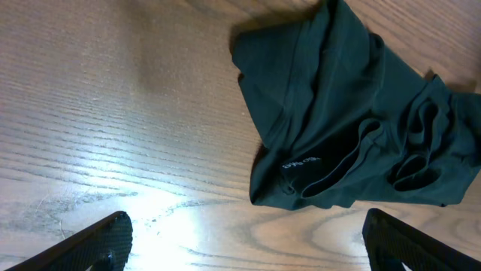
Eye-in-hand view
Give three numbers, x, y, z, in mm: the position of the white logo relative to the camera, with axes x right, y down, z forward.

60, 34, 288

